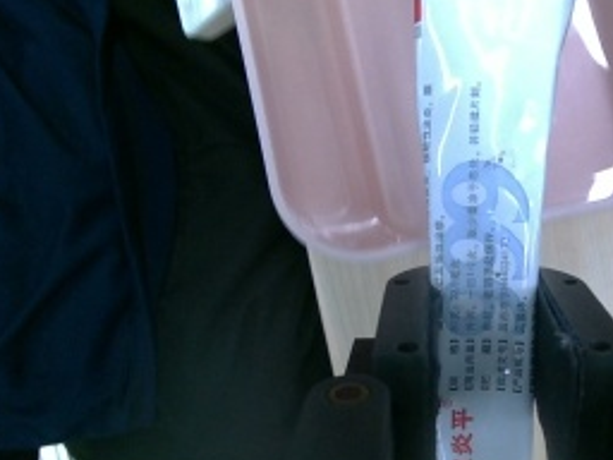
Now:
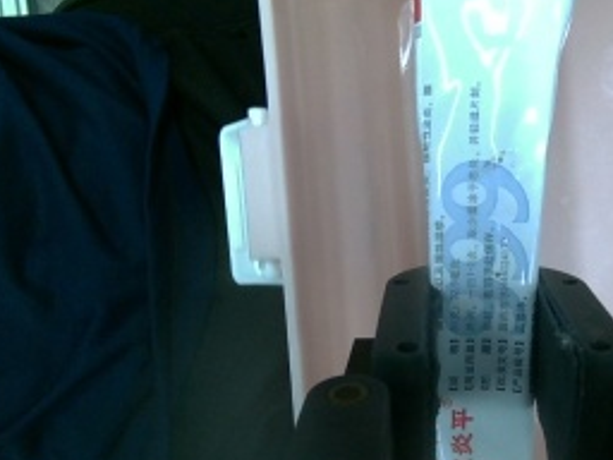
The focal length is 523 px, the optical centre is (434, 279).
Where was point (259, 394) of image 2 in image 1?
[236, 283]
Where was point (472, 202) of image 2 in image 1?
moved
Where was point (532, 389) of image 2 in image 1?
on the gripper
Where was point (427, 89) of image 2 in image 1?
moved
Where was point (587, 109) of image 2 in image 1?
out of view
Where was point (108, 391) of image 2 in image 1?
[87, 299]
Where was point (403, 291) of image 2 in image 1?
on the gripper
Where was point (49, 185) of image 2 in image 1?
[1, 97]
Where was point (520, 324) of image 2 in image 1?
moved
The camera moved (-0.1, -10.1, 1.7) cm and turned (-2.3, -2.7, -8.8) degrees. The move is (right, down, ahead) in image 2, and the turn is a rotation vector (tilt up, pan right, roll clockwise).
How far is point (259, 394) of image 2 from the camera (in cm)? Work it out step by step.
In image 1: (236, 283)
Lens distortion: small
Corrected for the turn = (236, 283) rotated by (2.3, 2.7, 8.8) degrees = (267, 234)
Disparity in y = 234 - 394 = -160 px
Pixels from centre = 234 - 279 = -45 px
Depth = (focal length * move down - pixels from centre * move ahead) / disparity = (523 * (-10.1) - (-45) * 1.7) / (-160) = (-5282.3 - (-76.5)) / (-160) = -5205.8 / (-160) = 32.5 cm
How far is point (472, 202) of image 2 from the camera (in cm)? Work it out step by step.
In image 1: it moved, so can't triangulate
Estimated depth ≈ 9.0 cm
